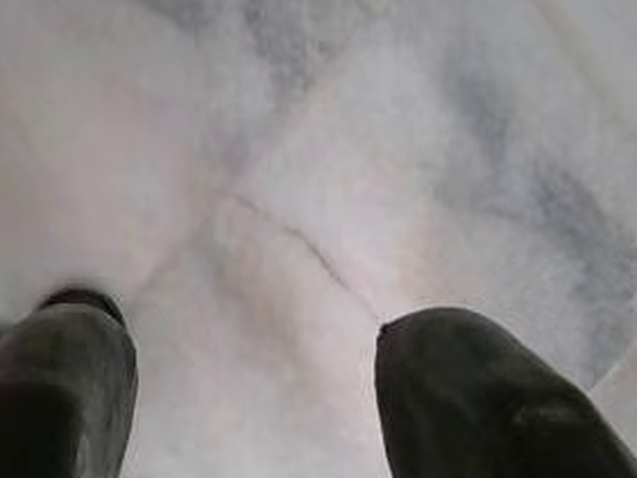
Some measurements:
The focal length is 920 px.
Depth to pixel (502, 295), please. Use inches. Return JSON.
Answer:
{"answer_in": 25.7}
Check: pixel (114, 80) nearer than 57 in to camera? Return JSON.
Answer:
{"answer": true}
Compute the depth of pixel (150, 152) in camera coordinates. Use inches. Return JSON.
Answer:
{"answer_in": 24.1}
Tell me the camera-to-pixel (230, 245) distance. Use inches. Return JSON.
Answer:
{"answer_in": 24.5}
